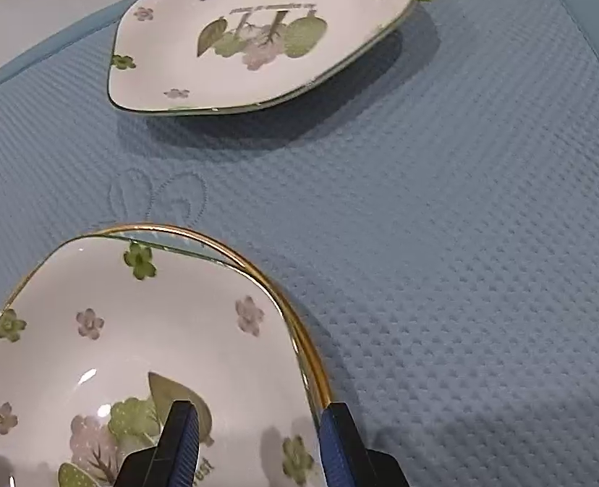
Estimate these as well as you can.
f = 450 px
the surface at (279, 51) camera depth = 24.3 cm
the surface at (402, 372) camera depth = 16.1 cm
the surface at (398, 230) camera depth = 18.6 cm
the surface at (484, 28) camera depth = 21.9 cm
